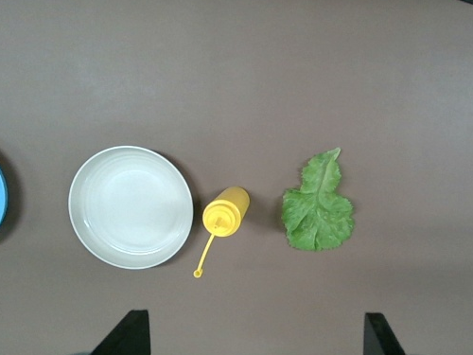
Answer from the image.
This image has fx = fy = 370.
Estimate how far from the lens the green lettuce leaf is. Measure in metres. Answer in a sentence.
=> Looking through the camera, the green lettuce leaf is about 0.578 m away.
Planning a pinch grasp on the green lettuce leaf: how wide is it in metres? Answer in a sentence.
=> A grasp on the green lettuce leaf requires a jaw opening of about 0.096 m.
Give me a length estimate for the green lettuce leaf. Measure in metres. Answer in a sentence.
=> The longest side of the green lettuce leaf is approximately 0.143 m.
